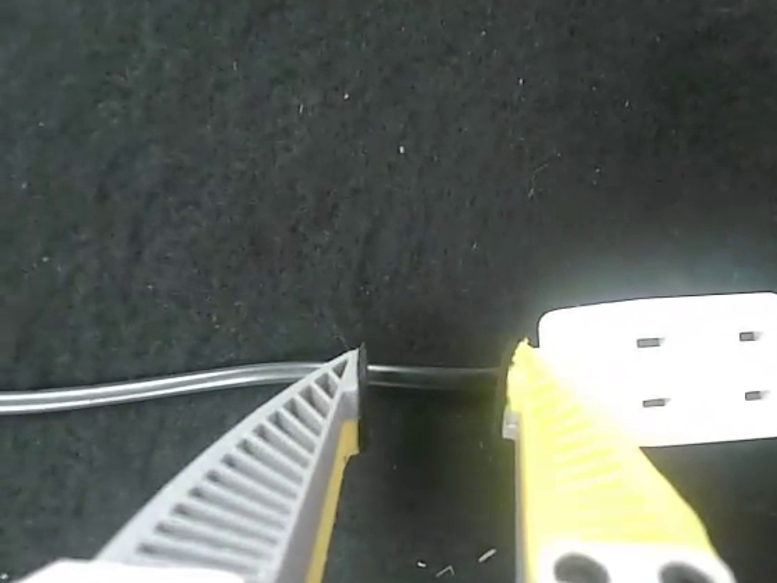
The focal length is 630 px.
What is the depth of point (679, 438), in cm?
12.6
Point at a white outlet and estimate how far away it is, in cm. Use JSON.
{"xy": [690, 369], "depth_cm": 12.7}
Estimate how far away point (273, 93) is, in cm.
14.8
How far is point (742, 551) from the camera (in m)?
0.143
